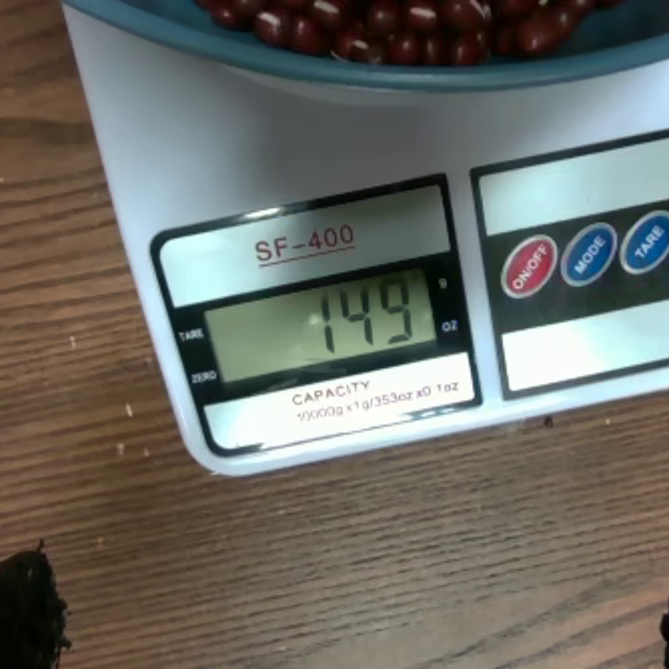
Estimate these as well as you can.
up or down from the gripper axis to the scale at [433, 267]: Up
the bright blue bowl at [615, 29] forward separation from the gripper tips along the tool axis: 4.4 cm
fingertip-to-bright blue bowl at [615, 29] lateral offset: Right: 3.8 cm
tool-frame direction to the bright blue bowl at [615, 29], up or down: Up
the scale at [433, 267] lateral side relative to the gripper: Right
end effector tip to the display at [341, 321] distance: 7.3 cm
